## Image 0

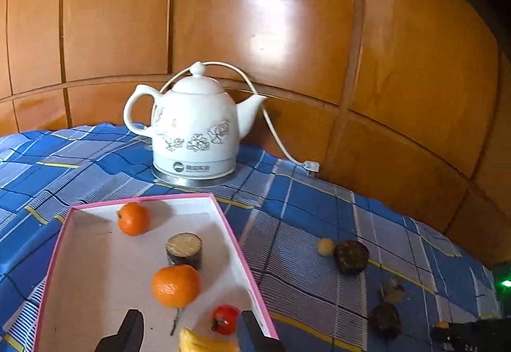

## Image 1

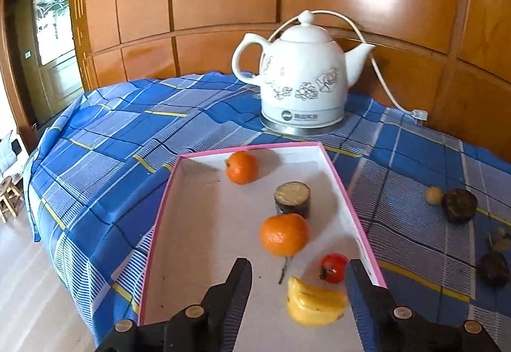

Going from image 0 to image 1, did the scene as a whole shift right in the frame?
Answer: Yes.
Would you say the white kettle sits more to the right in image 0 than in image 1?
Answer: No.
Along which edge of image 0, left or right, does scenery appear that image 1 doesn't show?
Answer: Right.
